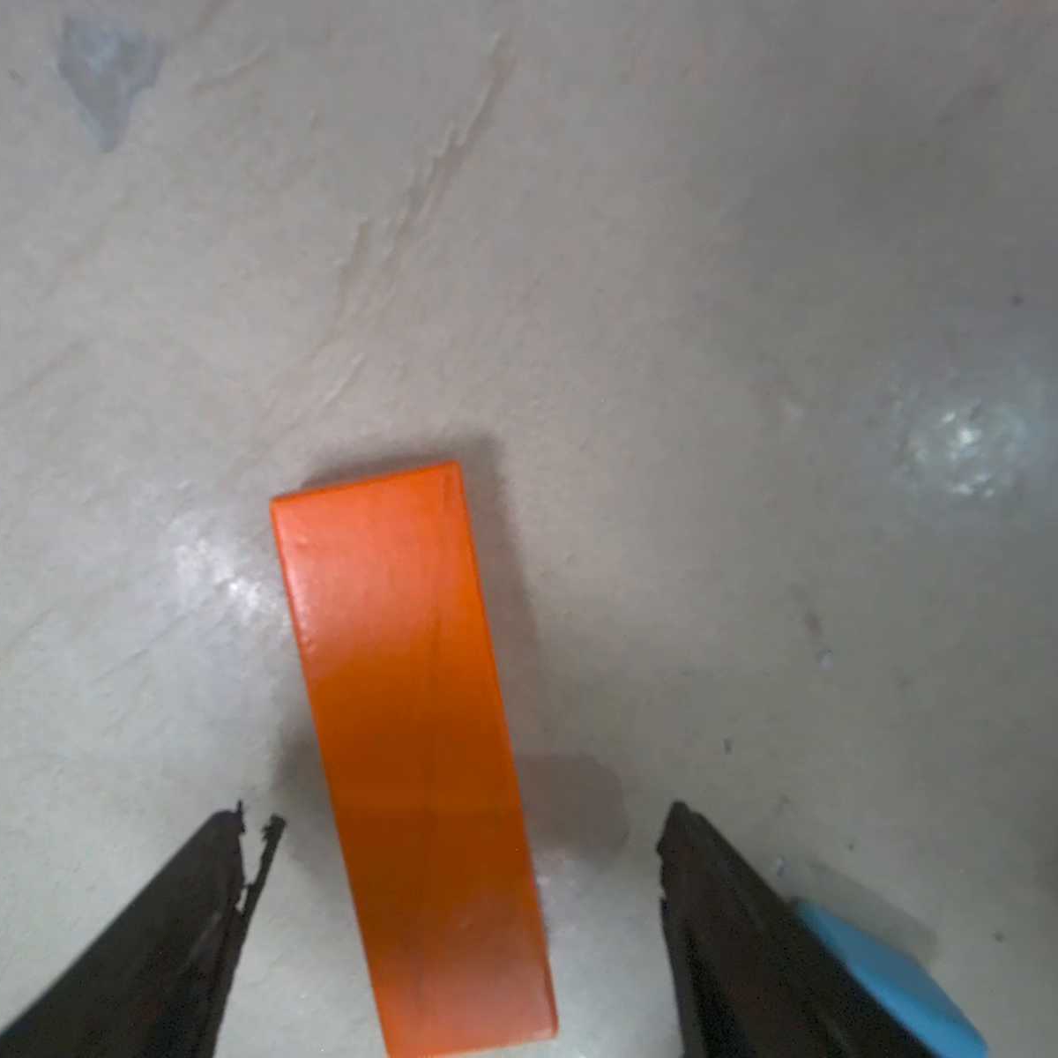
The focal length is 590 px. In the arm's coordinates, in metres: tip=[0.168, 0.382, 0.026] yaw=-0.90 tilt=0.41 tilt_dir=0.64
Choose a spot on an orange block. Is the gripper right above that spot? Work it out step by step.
Orange block: at (375, 541)
Where the gripper would land: (459, 865)
Offset right in the picture ≈ -0.012 m
Offset up in the picture ≈ 0.049 m
Picture right, in the arm's axes = (cos(yaw), sin(yaw)) = (cos(-0.90), sin(-0.90)) = (0.622, -0.783)
Picture up, in the arm's axes = (-sin(yaw), cos(yaw)) = (0.783, 0.622)
Move = offset right × picture right + offset up × picture up = -0.012 × (0.622, -0.783) + 0.049 × (0.783, 0.622) = (0.031, 0.040) m
Target = tip + move = (0.168, 0.382) + (0.031, 0.040) = (0.199, 0.422) m
Distance to move = √(0.031² + 0.040²) = 0.051 m
Lined up (within 0.02 m)? 0.051 ≥ 0.02, so no
